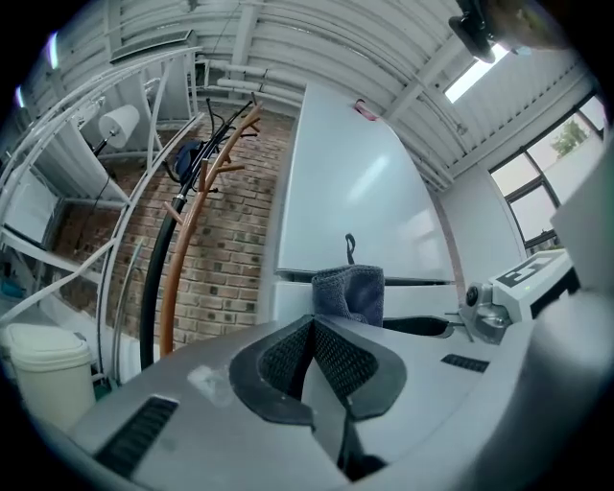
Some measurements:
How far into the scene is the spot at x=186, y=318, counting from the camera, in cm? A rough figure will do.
51 cm, roughly.
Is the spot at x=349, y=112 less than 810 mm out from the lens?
yep
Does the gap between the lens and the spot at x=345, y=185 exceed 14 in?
nope
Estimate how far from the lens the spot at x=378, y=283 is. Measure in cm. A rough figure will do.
Roughly 12 cm from the viewpoint.
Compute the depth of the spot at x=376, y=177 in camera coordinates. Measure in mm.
That's 282 mm.
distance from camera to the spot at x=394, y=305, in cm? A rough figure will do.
I'd estimate 18 cm.
